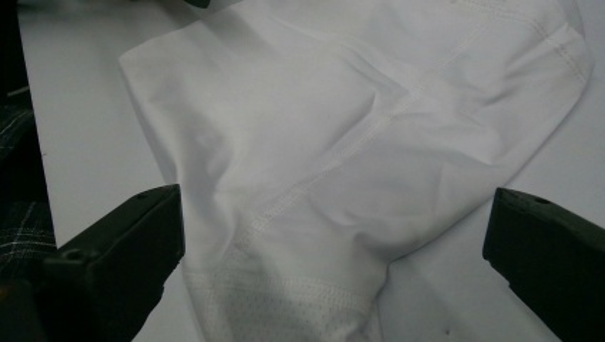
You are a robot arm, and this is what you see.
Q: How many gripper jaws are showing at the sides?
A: Two
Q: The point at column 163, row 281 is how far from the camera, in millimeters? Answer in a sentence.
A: The point at column 163, row 281 has a depth from the camera of 78 mm.
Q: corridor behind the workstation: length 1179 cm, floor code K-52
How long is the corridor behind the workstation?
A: The corridor is 1179 cm long.
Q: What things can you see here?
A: White cloth, white tabletop, black gripper jaws, dark plaid fabric
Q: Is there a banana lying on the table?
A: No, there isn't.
